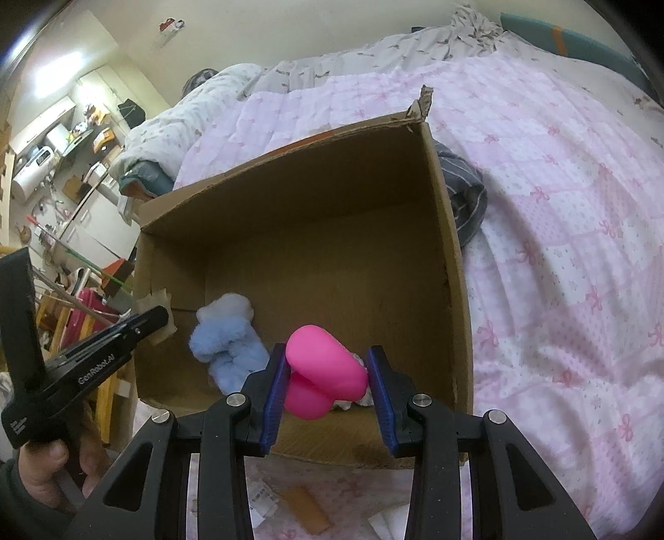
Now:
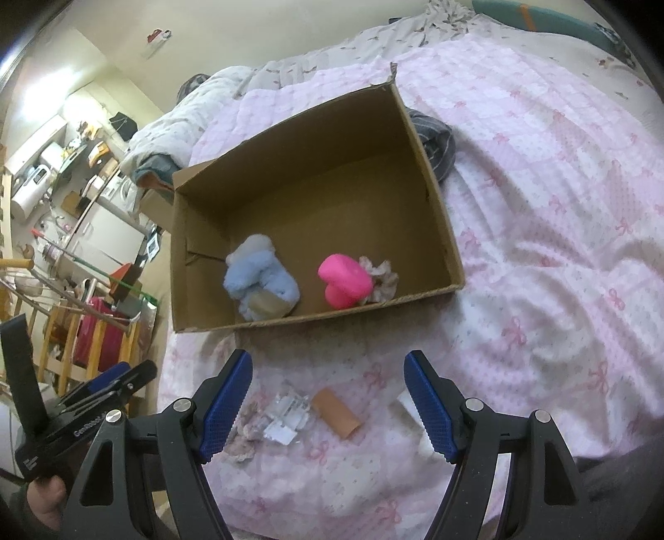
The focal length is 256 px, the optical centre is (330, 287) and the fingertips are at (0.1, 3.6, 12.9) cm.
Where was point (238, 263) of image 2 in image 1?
[209, 324]
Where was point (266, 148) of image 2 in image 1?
[254, 187]
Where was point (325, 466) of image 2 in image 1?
out of view
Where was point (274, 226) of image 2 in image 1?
[257, 282]
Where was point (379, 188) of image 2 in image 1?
[386, 255]
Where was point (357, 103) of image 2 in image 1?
[376, 139]
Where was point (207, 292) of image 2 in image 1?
[175, 349]
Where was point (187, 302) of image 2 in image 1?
[153, 360]
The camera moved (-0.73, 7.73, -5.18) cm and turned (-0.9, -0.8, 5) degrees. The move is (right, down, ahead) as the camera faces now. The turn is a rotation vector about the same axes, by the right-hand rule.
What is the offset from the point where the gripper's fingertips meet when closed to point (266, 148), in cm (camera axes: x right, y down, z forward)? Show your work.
Match in image 1: (254, 187)
Lens distortion: too large to triangulate
Depth ~ 23.9 cm
Right of the camera ~ -6.8 cm
Down from the camera ~ -14.9 cm
From the fingertips = (right, down, depth) - fingertips = (-6.8, -14.9, 23.9) - (0.1, 3.6, 12.9) = (-6.9, -18.5, 11.0) cm
Would the fingertips close on that exact spot? no
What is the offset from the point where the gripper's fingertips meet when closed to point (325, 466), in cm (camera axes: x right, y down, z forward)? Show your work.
Match in image 1: out of view, so can't triangulate
Depth ~ 19.0 cm
Right of the camera ~ -0.4 cm
Down from the camera ~ 16.1 cm
From the fingertips = (right, down, depth) - fingertips = (-0.4, 16.1, 19.0) - (0.1, 3.6, 12.9) = (-0.5, 12.5, 6.1) cm
Would the fingertips close on that exact spot? no
